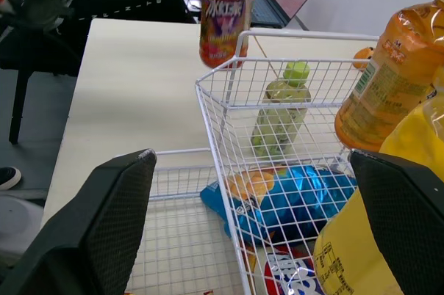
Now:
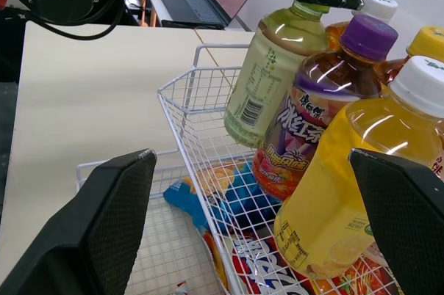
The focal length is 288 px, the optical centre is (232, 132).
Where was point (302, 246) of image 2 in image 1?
[346, 279]
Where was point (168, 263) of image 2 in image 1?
[197, 268]
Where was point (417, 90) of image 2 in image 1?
out of view
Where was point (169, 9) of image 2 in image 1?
hidden
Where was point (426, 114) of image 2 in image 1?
out of view
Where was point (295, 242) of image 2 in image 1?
[337, 272]
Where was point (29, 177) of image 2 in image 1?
[76, 163]
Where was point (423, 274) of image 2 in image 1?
on the gripper
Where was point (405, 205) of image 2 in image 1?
on the gripper
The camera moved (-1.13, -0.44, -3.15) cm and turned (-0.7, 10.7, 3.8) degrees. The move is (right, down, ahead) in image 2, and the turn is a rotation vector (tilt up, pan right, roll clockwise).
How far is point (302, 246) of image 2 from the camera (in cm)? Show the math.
Match in image 1: (346, 279)
Lens distortion: small
Corrected for the turn = (346, 279) rotated by (0.7, -10.7, -3.8) degrees = (296, 261)
Disparity in y = 261 - 246 = 15 px
Pixels from centre = 261 - 132 = 129 px
Depth = (focal length * move down - pixels from centre * move ahead) / disparity = (288 * (-0.44) - 129 * (-3.15)) / 15 = (-126.72 - (-406.35)) / 15 = 279.63 / 15 = 18.6 cm
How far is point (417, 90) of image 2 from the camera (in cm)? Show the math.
Match in image 1: out of view, so can't triangulate
Depth by eye: about 13.1 cm
